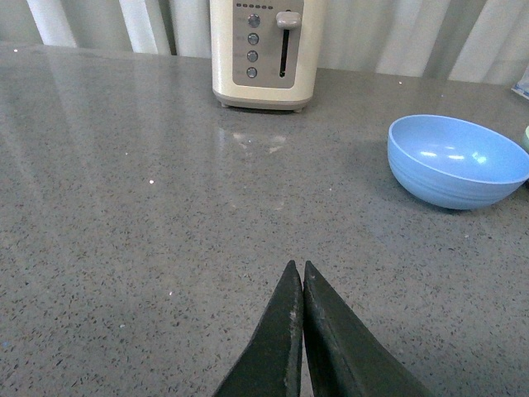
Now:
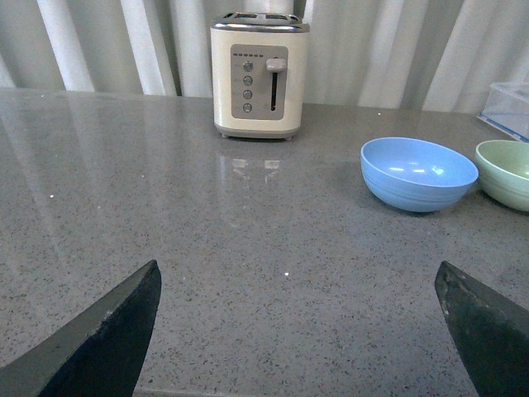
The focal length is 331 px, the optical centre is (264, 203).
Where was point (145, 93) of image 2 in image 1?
[135, 50]
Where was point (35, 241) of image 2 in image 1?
out of view
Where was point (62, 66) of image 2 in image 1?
[37, 15]
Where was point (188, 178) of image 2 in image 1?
[181, 157]
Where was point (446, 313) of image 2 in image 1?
on the gripper
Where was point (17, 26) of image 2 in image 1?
out of view
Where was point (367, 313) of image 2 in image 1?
[398, 346]
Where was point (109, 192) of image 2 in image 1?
[86, 173]
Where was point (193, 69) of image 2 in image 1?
[190, 24]
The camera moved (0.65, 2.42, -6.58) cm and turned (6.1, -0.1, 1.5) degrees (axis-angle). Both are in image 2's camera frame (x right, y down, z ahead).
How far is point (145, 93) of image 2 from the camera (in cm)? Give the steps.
Match in image 1: (135, 50)
Lens distortion: small
Corrected for the turn = (135, 50) rotated by (-6.1, 0.1, -1.5) degrees = (138, 94)
Parallax in x = 138 - 145 = -7 px, too small to triangulate
Estimated depth ~ 80.7 cm
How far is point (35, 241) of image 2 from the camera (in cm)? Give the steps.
Match in image 1: out of view, so can't triangulate
Estimated depth ~ 32.9 cm
